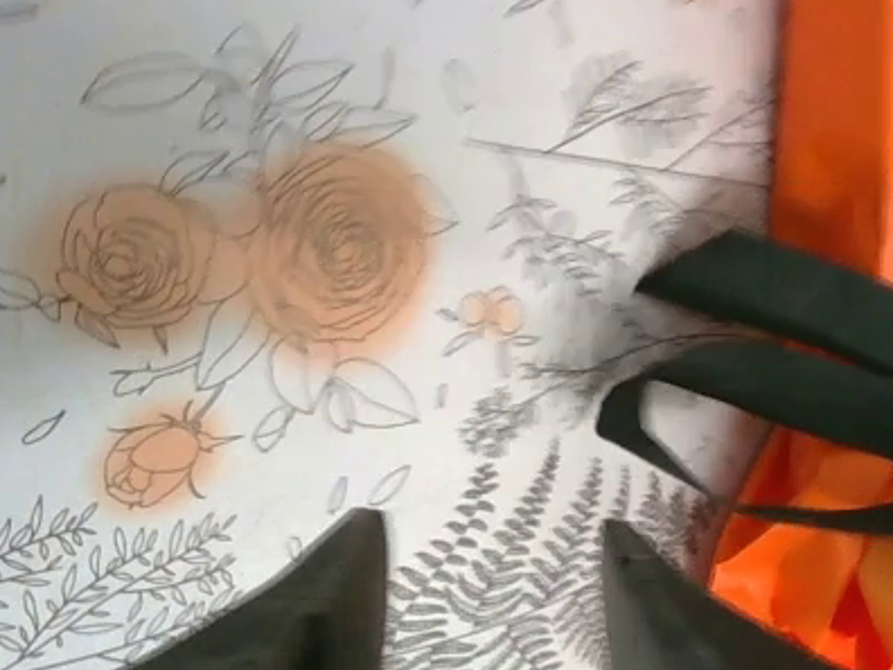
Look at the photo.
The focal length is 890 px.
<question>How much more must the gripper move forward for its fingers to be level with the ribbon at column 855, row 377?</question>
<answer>About 82 mm.</answer>
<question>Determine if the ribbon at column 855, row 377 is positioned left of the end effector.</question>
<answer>No.</answer>
